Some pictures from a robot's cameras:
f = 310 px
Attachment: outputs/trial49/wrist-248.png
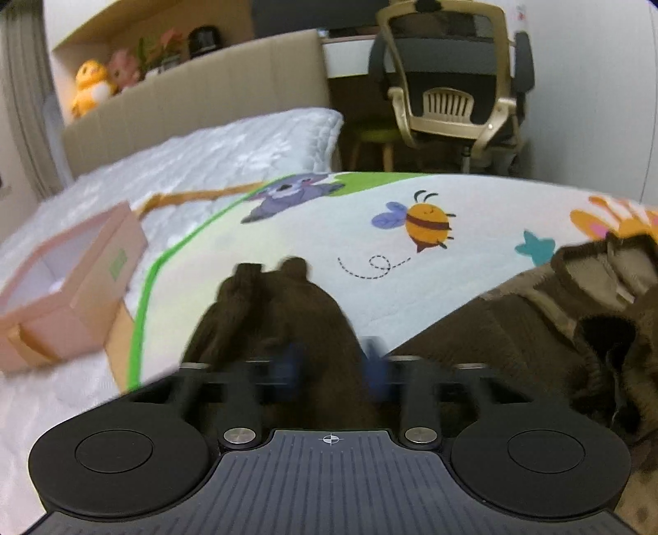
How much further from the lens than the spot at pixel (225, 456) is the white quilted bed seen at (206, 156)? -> 628 millimetres
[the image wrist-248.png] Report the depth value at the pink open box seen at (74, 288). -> 198 millimetres
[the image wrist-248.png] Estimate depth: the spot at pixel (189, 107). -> 1049 millimetres
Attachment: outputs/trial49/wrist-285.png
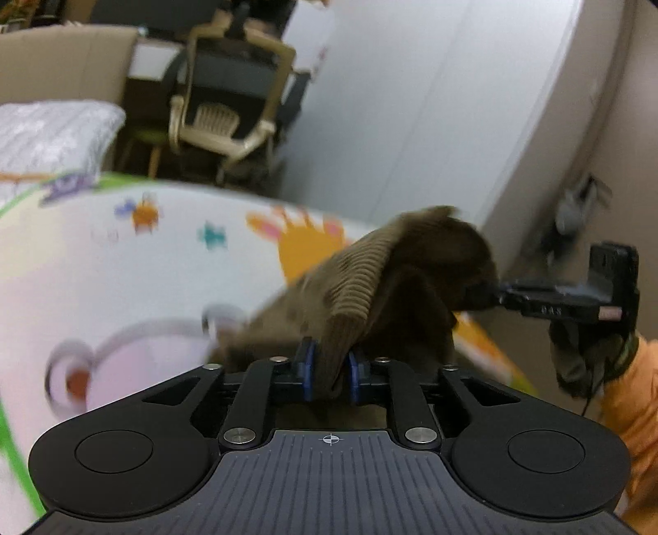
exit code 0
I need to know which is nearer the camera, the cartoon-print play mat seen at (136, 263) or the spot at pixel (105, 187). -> the cartoon-print play mat seen at (136, 263)
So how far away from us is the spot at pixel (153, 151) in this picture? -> 1288 millimetres
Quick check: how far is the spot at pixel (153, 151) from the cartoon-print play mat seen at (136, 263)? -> 1359 millimetres
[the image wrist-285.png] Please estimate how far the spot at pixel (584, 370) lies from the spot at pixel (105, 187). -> 644 millimetres
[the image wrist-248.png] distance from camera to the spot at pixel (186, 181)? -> 545 millimetres
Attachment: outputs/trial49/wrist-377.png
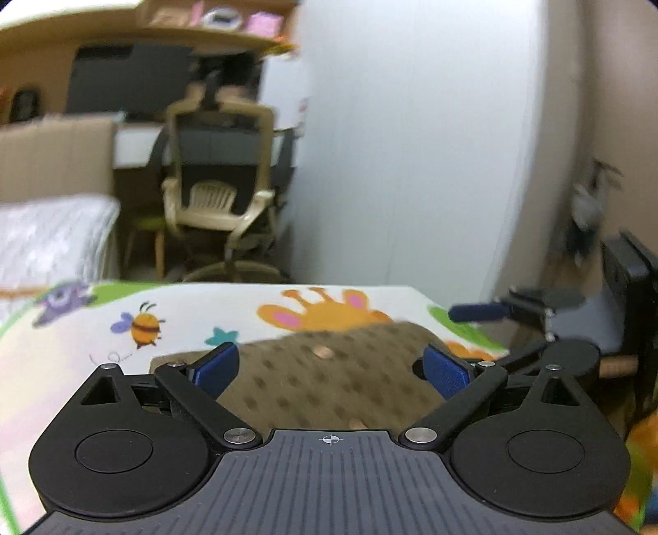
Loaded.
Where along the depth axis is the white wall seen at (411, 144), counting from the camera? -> 912 millimetres
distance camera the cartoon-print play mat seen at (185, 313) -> 352 millimetres
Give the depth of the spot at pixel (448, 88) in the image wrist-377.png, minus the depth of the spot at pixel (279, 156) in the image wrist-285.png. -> -881 millimetres
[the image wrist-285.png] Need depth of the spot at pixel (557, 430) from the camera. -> 52 millimetres
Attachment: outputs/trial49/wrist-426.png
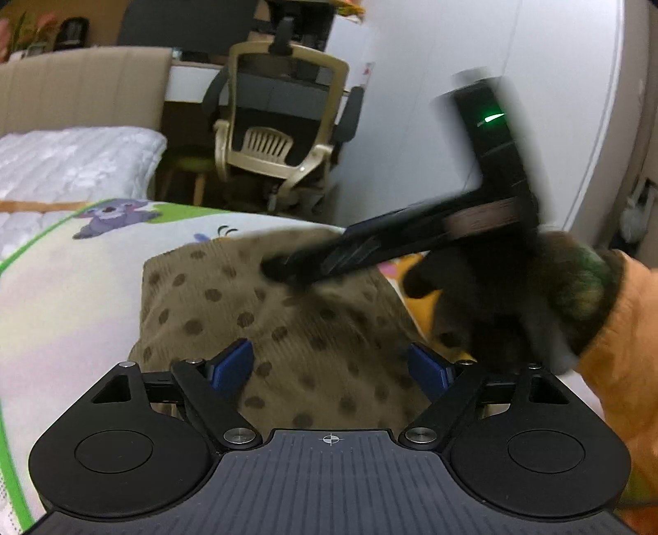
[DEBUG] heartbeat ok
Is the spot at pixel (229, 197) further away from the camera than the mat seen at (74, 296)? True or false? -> true
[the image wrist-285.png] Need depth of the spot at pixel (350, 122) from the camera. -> 1165 millimetres
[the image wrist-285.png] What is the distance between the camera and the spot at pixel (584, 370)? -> 229 millimetres
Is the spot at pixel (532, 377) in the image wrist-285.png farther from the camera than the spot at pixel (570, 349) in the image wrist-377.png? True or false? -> true
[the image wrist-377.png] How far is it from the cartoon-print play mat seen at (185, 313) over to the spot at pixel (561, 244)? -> 1254 millimetres
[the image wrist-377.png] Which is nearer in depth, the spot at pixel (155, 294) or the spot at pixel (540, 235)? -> the spot at pixel (155, 294)
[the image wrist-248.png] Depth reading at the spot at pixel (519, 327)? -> 138 millimetres
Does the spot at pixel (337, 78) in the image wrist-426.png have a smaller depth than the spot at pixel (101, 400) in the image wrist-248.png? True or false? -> false
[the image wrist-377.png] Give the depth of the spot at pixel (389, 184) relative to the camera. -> 1021 millimetres
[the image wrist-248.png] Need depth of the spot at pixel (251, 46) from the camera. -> 922 millimetres
